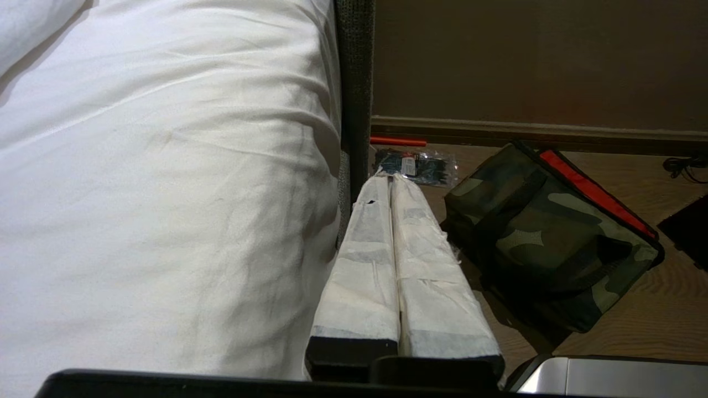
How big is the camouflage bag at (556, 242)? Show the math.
Real size ≈ 29.9 cm
Opposite edges: (483, 164), (614, 303)
Apparent size = √((614 - 483)² + (303 - 164)²) = 191 px
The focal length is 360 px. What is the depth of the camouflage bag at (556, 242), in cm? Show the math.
Distance from the camera = focal length × real size / apparent size = 360 × 29.9 / 191 = 56.4 cm
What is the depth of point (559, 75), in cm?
73.8
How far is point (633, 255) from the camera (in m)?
0.536
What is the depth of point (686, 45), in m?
0.661
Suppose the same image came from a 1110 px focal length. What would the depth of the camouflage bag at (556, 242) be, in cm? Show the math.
Distance from the camera = focal length × real size / apparent size = 1110 × 29.9 / 191 = 173.8 cm
